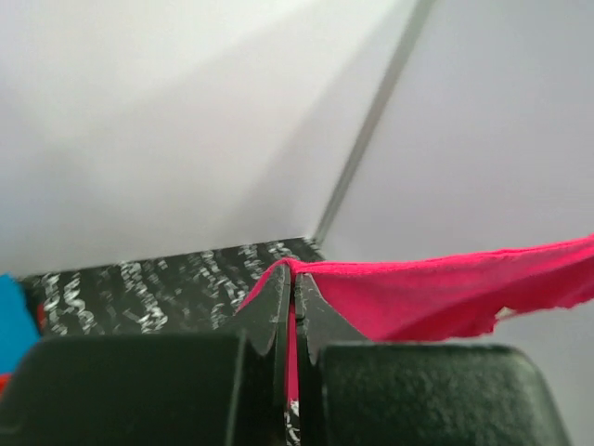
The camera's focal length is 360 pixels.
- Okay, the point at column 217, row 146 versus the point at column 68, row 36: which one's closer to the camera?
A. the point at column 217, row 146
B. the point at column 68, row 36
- B. the point at column 68, row 36
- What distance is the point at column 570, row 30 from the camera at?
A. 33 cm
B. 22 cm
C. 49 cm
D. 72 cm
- D. 72 cm
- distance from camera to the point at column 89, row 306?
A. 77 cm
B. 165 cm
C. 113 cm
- A. 77 cm
